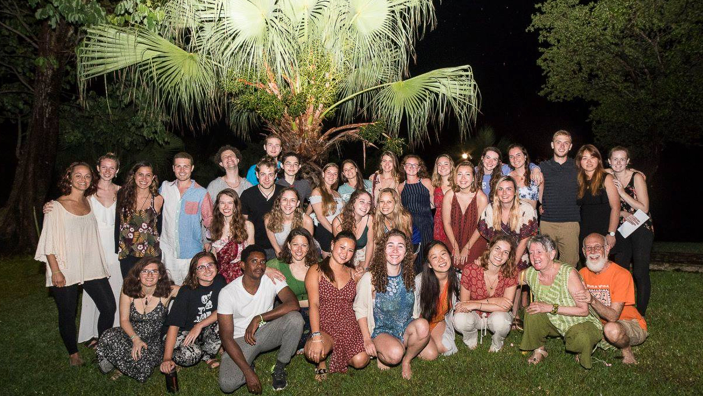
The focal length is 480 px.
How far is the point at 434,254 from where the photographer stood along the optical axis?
4.64 metres

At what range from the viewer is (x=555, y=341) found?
5191 millimetres

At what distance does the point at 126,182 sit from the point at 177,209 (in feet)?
1.97

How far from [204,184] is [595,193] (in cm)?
1080

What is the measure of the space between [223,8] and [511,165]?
4.18 m

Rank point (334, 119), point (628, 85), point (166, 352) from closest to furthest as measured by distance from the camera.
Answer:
point (166, 352)
point (628, 85)
point (334, 119)

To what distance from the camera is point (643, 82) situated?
50.4 ft

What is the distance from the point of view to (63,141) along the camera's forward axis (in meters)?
11.8

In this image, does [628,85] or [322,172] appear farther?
[628,85]

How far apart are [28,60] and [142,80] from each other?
24.6ft

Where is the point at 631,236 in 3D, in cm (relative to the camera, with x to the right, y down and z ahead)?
(327, 45, 558)

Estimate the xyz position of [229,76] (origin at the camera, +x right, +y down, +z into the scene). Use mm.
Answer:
(-1662, -1650, 6484)

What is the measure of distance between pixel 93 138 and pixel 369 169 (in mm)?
7165

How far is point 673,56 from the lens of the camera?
14508mm

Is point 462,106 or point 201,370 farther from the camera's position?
point 462,106

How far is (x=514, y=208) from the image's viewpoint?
525 centimetres

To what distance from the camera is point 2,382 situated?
14.6ft

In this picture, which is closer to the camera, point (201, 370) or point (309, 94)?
point (201, 370)

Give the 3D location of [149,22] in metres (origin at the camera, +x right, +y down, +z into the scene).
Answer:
(-2.65, -2.31, 6.27)

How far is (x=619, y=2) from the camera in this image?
14.7 meters

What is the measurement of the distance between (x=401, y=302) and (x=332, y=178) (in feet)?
6.51

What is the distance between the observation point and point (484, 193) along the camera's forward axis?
5832 mm

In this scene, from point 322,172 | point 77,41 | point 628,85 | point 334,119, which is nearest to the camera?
point 322,172
